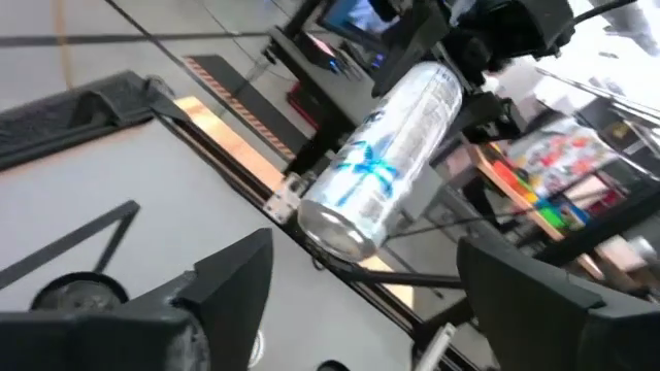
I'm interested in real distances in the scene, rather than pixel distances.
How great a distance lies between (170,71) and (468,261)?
263.3 cm

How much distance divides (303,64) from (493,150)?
1800 mm

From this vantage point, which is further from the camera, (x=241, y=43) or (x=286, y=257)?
(x=241, y=43)

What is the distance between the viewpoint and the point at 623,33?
342.5 cm

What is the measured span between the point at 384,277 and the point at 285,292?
0.212 m

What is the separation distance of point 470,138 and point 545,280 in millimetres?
317

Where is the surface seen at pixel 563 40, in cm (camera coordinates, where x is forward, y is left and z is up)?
(26.3, -18.4, 11.8)

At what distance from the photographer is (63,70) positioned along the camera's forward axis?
169.2cm

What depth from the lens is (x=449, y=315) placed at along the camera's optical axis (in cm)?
70.3

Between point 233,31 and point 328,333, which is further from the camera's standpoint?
point 233,31

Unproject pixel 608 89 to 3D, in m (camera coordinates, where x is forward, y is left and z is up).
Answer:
(3.760, -3.147, 1.134)

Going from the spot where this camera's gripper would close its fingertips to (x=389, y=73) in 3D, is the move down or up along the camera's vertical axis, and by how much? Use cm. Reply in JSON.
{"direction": "up", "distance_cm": 10.9}

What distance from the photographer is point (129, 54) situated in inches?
83.95

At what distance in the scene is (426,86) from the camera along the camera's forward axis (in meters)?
0.228

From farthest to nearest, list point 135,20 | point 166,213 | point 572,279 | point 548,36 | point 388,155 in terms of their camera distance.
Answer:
1. point 135,20
2. point 166,213
3. point 548,36
4. point 388,155
5. point 572,279

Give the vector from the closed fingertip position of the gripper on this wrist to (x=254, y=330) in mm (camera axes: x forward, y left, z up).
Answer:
(-20, 31, -19)

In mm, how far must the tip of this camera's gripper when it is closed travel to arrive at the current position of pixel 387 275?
609

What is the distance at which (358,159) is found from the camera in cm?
19.0

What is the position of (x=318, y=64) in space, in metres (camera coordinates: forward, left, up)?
(1.130, 0.049, 0.421)

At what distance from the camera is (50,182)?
445 mm

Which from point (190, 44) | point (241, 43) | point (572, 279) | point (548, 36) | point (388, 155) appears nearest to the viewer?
point (572, 279)

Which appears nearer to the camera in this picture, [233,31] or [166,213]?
[166,213]

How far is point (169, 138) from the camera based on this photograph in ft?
2.118

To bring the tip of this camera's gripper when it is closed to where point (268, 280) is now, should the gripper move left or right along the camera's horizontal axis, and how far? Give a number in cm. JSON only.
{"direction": "left", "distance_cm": 2.9}

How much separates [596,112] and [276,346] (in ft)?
15.677

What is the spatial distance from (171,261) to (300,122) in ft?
9.049

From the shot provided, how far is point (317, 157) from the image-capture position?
113.6 cm
